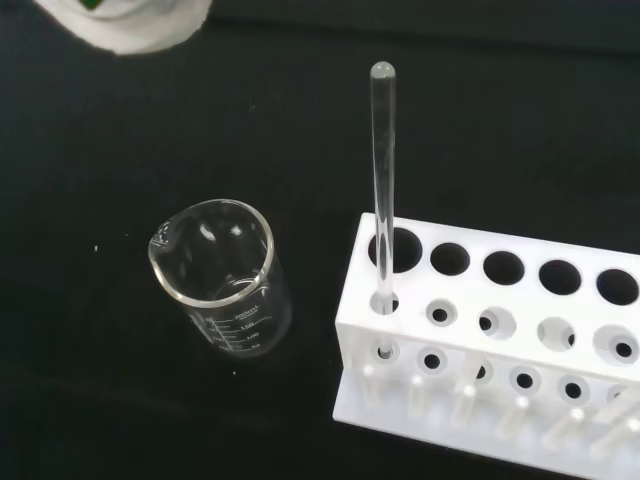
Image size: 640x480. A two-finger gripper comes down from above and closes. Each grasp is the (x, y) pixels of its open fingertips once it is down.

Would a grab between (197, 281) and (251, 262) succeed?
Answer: No

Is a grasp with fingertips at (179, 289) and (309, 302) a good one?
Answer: No

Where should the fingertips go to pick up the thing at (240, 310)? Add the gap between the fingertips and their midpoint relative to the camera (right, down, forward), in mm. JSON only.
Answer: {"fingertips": [[156, 310], [292, 239]], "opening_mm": 90, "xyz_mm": [-58, 20, 366]}

